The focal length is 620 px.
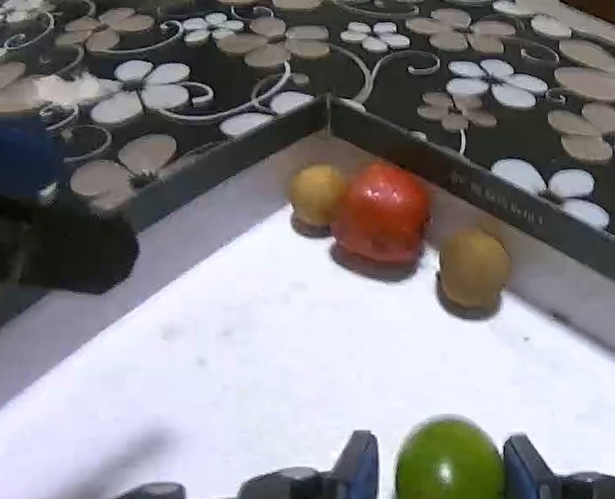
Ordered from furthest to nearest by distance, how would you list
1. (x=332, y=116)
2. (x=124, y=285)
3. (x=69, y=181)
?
(x=69, y=181) > (x=332, y=116) > (x=124, y=285)

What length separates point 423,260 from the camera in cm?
22.9

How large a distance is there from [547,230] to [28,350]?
174mm

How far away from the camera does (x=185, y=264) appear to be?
0.747ft

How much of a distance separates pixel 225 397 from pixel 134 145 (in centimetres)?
15.6

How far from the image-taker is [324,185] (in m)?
0.232

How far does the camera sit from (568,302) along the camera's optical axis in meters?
0.199

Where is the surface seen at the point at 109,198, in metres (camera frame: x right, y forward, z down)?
(-0.088, 0.268, -0.023)

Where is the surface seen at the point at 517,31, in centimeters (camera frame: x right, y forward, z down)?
(13.7, 39.5, -15.1)

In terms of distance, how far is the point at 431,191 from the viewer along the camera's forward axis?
0.726ft

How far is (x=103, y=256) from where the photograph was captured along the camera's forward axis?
5.14 inches

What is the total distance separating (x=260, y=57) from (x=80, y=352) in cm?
22.1

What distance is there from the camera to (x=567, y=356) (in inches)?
7.63

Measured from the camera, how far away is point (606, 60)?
14.51 inches

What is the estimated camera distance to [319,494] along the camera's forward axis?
106mm

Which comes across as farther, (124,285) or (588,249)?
(124,285)

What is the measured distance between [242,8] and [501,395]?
1.093ft

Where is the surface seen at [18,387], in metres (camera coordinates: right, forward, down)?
(-0.098, 0.191, 0.043)

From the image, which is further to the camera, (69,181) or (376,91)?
(376,91)

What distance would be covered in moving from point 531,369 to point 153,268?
0.132m

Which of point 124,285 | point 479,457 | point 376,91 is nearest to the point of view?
point 479,457

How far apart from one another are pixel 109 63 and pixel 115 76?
0.021 metres

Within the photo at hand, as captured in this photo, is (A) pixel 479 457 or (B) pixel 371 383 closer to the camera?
(A) pixel 479 457
